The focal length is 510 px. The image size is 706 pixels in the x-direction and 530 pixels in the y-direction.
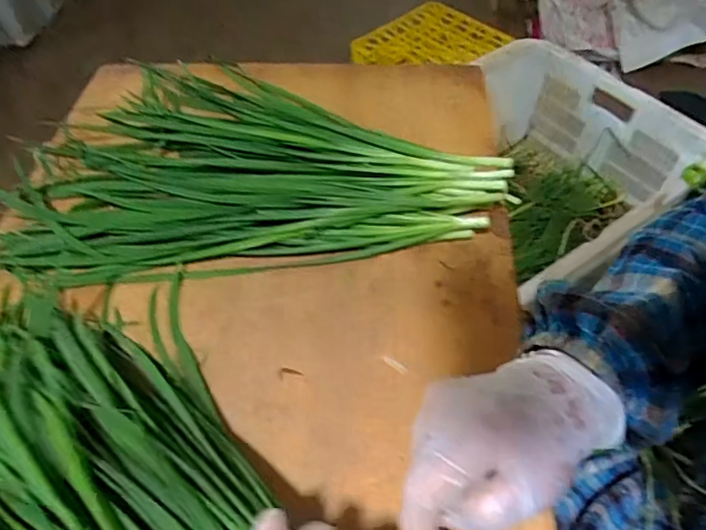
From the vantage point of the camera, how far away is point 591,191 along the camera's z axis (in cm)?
103.3

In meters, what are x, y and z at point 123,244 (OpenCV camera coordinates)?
(-0.189, -0.017, 0.422)

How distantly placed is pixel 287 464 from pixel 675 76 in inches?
64.30

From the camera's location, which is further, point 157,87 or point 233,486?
point 157,87

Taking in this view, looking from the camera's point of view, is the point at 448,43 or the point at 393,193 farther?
the point at 448,43

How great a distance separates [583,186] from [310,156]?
794 mm

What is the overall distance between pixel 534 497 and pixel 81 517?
21.0 cm

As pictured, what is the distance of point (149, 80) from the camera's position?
54.4 centimetres

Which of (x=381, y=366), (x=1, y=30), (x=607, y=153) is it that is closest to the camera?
(x=381, y=366)

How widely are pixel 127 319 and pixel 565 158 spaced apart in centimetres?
98.3

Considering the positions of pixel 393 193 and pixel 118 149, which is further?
pixel 118 149

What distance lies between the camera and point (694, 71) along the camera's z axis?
1.465 meters

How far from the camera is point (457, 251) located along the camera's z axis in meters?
0.420

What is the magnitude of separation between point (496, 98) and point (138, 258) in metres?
0.865

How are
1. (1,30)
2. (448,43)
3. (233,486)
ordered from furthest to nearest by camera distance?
(1,30) > (448,43) > (233,486)

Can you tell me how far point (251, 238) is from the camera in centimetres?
41.4

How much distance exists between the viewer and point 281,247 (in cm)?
41.3

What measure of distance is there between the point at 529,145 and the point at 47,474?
1.088 m

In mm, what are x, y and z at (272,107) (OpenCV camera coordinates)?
(-83, -162, 523)

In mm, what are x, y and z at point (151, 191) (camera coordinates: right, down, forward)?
(-178, -65, 452)

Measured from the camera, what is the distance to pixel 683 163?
92.2cm

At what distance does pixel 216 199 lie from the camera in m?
0.437

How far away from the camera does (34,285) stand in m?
0.411
